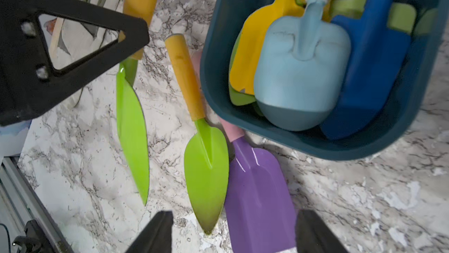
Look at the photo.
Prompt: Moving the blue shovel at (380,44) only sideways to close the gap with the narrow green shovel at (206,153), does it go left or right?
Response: left

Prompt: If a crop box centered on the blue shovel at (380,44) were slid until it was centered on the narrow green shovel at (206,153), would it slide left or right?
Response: left

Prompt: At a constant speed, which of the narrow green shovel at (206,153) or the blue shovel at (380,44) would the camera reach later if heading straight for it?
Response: the narrow green shovel

